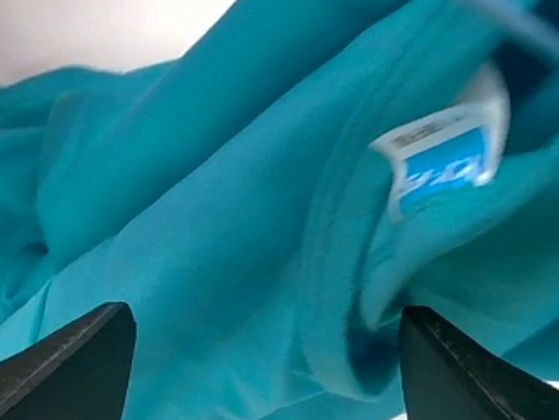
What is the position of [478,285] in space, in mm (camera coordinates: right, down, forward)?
(40, 15, 132)

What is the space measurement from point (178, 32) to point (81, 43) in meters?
0.059

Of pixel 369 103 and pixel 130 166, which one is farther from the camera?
pixel 130 166

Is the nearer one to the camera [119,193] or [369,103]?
[369,103]

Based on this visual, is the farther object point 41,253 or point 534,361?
point 41,253

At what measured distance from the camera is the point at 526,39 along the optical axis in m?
0.112

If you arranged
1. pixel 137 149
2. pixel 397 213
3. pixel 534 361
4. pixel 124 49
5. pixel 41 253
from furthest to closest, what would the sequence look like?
1. pixel 124 49
2. pixel 41 253
3. pixel 137 149
4. pixel 534 361
5. pixel 397 213

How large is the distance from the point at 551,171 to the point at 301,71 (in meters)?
0.060

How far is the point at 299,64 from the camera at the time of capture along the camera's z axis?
145mm

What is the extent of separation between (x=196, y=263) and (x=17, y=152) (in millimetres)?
212

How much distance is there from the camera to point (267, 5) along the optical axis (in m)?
0.145

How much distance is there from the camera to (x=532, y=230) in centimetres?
12.1

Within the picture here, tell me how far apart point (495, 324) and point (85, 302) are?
11.7 centimetres

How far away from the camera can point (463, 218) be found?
111mm

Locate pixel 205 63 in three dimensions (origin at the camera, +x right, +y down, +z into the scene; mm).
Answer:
(-18, -35, 161)

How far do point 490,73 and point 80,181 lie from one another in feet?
0.480

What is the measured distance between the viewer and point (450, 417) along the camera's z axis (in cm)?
9.8

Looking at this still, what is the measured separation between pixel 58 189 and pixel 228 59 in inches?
4.56

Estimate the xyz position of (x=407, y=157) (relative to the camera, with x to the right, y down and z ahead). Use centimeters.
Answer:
(2.3, -0.9, 12.0)

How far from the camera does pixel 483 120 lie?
0.115 metres

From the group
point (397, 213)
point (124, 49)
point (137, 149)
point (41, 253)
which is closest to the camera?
point (397, 213)

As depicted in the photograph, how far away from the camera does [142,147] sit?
184 millimetres

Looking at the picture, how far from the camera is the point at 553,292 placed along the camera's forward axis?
0.414 feet
